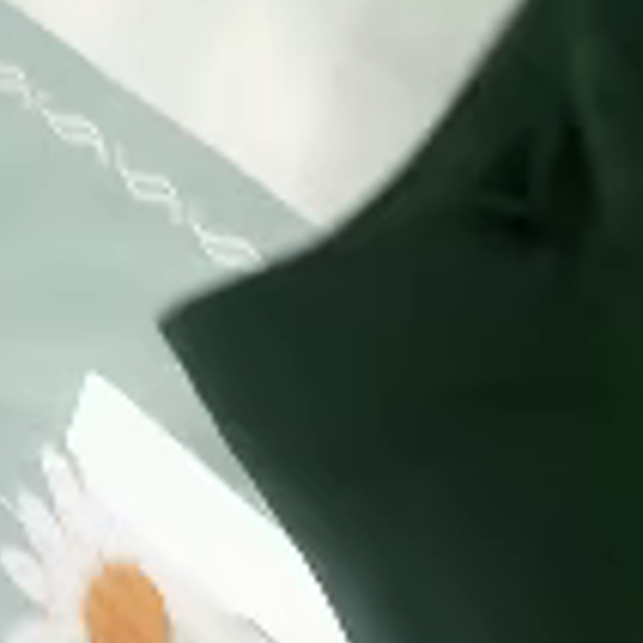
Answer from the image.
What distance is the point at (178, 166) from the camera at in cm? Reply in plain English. The point at (178, 166) has a depth from the camera of 40.0 cm.
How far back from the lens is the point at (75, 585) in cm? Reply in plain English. Seen from the camera, the point at (75, 585) lies at a depth of 43.7 cm.
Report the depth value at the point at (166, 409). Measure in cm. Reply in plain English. Relative to the camera, the point at (166, 409) sits at a depth of 40.2 cm.
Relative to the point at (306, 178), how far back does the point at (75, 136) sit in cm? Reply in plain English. The extra depth of the point at (75, 136) over the point at (306, 178) is 6.2 cm.
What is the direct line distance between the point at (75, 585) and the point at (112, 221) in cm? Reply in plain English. The Euclidean distance from the point at (75, 585) to the point at (112, 221) measures 11.6 cm.
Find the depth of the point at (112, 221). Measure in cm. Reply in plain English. Looking through the camera, the point at (112, 221) is about 41.8 cm away.
